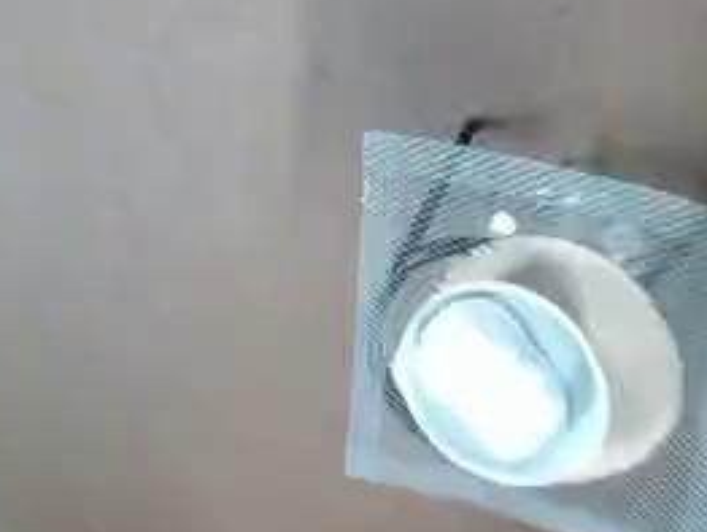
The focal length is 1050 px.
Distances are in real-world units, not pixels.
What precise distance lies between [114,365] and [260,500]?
10.7 cm

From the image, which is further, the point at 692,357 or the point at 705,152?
the point at 705,152

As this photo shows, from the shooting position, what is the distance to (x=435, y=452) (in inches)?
13.67

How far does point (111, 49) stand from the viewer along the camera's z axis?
50.8cm

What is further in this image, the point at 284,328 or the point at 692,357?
the point at 284,328

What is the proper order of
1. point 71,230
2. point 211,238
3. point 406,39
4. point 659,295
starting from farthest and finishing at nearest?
1. point 71,230
2. point 211,238
3. point 406,39
4. point 659,295

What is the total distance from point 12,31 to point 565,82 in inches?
10.62

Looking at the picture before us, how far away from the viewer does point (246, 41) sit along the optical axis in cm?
47.5

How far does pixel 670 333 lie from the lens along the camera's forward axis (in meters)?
0.299

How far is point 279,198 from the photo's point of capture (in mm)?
497

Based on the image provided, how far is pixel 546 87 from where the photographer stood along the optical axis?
1.385ft

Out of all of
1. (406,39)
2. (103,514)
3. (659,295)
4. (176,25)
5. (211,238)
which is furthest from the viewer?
(103,514)

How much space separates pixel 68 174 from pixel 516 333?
316mm

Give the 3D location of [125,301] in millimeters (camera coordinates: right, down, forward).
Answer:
(-116, 19, 560)

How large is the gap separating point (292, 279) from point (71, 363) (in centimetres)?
15.7

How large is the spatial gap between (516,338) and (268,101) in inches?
8.71

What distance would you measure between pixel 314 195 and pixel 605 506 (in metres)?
0.215

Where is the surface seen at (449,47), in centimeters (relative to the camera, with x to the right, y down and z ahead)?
(4.0, -8.9, 43.4)

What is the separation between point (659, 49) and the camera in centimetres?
39.7

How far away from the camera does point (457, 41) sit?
0.432 meters

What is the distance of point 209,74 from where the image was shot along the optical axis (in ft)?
1.606

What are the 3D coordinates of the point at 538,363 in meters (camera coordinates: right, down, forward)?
(0.054, 0.028, 0.300)
